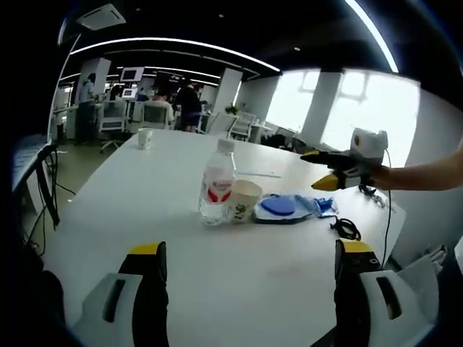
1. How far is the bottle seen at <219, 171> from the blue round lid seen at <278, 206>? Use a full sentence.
The real-world distance between the bottle seen at <219, 171> and the blue round lid seen at <278, 206> is approximately 9.4 inches.
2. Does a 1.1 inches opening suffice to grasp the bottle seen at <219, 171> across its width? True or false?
False.
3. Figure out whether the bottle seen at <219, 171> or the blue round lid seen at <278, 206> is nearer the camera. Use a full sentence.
Of the blue round lid seen at <278, 206> and the bottle seen at <219, 171>, the camera is closer to the bottle.
